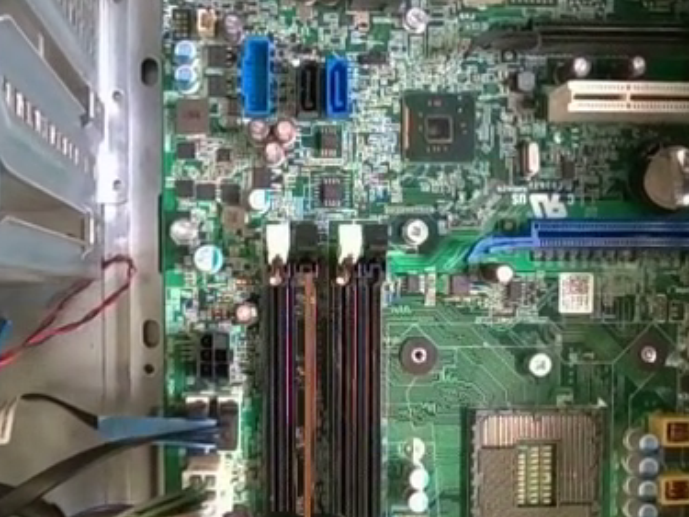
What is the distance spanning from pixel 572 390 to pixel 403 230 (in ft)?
0.248

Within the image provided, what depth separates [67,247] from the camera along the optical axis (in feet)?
0.575

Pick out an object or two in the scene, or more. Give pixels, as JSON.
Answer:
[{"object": "ram", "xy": [307, 416]}]

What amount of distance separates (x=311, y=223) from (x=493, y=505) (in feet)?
0.349

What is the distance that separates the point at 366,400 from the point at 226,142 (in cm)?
9.0

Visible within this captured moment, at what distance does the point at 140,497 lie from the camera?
22.4cm

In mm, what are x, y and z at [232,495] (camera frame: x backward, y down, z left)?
(-220, 74, 35)

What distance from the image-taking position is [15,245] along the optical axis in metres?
0.134

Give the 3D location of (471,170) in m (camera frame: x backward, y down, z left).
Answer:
(-0.238, -0.027, -0.039)

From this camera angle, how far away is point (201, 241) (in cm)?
22.3

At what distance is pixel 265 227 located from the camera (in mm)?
226

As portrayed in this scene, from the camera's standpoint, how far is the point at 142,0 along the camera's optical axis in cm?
23.2

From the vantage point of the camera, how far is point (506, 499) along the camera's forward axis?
23.4 cm

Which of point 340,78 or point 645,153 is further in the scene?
point 645,153

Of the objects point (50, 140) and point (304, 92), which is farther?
point (304, 92)

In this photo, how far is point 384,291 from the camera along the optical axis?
0.232 m

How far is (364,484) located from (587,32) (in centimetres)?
15.5

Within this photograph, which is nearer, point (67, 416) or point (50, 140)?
point (50, 140)
